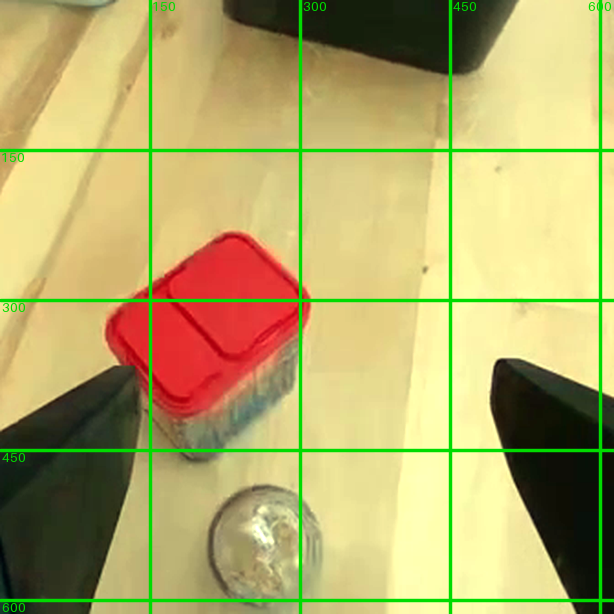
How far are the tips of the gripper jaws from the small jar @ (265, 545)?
About 10.5 centimeters.
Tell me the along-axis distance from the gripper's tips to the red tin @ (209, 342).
About 8.4 centimeters.
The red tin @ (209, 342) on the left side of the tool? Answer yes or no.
Yes.
